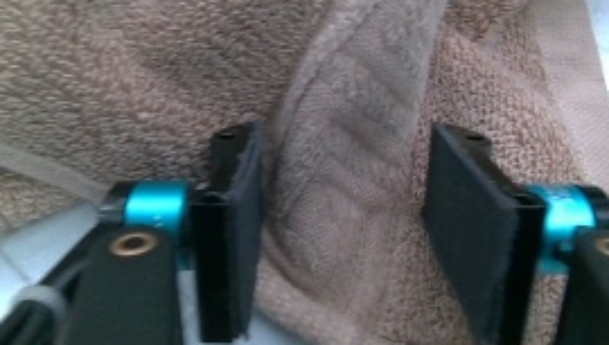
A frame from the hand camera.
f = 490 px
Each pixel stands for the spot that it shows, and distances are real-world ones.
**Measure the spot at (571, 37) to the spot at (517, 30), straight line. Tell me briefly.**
That's roughly 13mm.

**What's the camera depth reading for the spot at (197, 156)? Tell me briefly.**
92mm from the camera.

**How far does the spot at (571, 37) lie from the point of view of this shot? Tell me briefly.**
Roughly 115mm from the viewpoint.

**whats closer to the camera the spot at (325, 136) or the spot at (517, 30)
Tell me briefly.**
Should be the spot at (325, 136).

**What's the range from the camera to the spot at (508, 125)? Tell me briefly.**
It's about 99mm away.

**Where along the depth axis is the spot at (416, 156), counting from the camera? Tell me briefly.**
Roughly 97mm from the viewpoint.

